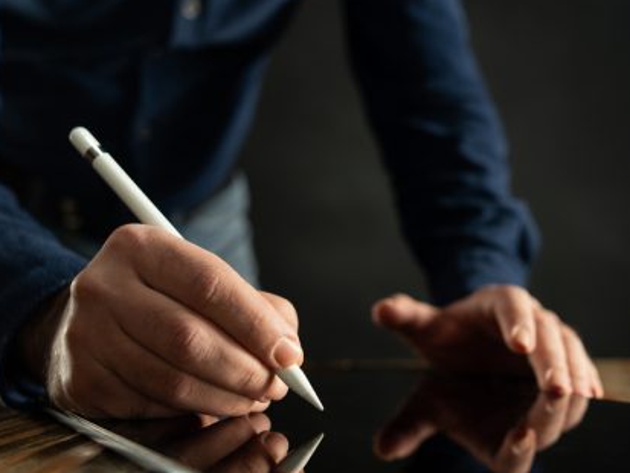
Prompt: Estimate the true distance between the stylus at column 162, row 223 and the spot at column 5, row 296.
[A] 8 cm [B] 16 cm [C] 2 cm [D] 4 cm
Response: [A]

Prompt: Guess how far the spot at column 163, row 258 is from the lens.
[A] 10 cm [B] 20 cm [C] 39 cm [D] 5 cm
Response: [C]

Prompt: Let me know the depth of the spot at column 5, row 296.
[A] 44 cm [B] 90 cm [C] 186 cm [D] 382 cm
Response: [A]

